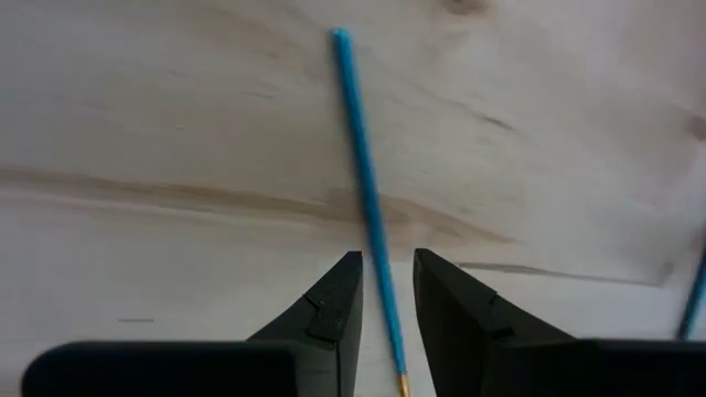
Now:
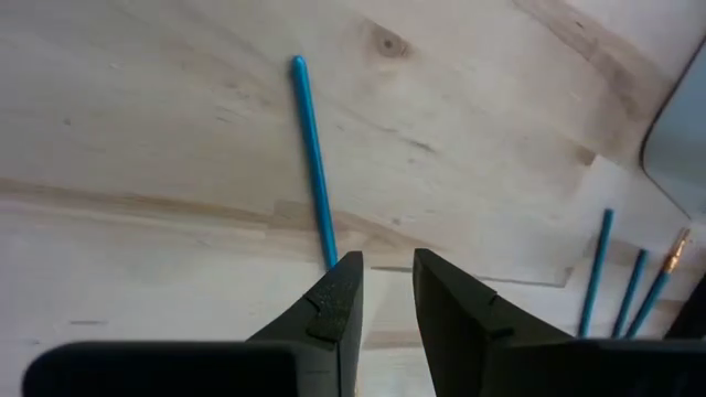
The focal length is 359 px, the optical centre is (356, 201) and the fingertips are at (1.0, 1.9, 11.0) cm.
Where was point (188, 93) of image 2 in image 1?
[227, 69]
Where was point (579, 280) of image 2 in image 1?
[681, 278]
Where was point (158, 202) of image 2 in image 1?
[194, 192]
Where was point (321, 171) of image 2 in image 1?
[366, 155]
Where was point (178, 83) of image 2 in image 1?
[216, 58]
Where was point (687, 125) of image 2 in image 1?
out of view
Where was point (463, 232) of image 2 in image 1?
[540, 221]
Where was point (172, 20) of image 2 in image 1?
out of view
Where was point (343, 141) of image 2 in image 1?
[402, 118]
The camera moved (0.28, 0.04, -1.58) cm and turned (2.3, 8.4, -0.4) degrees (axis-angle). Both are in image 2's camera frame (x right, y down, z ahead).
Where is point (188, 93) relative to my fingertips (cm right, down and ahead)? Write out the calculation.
In image 1: (227, 69)
Lens distortion: small, but there's too little parallax to triangulate reliably
Depth ≈ 9.9 cm
Right of the camera = (x − centre x) × depth / focal length = (188 − 356) × 9.9 / 359 = -4.6 cm
Down from the camera = (y − centre y) × depth / focal length = (93 − 201) × 9.9 / 359 = -3.0 cm
From the fingertips = (right, down, depth) − fingertips = (-4.6, -3.0, 9.9) − (1.0, 1.9, 11.0) = (-5.6, -4.9, -1.1) cm
Between the fingers? no
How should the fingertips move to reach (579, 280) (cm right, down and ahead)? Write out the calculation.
In image 1: (681, 278)
Lens distortion: small
Without the rotation = (681, 278) rotated by (-2.3, -8.4, 0.4) degrees = (598, 286)
Parallax in x = 598 − 579 = 19 px
Pixels from centre = 598 − 356 = 242 px
Depth = (focal length × move right − pixels from centre × move ahead) / parallax = (359 × 0.28 − 242 × (-1.58)) / 19 = (100.52 − (-382.36)) / 19 = 482.88 / 19 = 25.4 cm
Right of the camera ≈ 16.0 cm
Down from the camera ≈ 5.6 cm
From the fingertips = (right, down, depth) − fingertips = (16.0, 5.6, 25.4) − (1.0, 1.9, 11.0) = (15.0, 3.7, 14.4) cm
Between the fingers? no
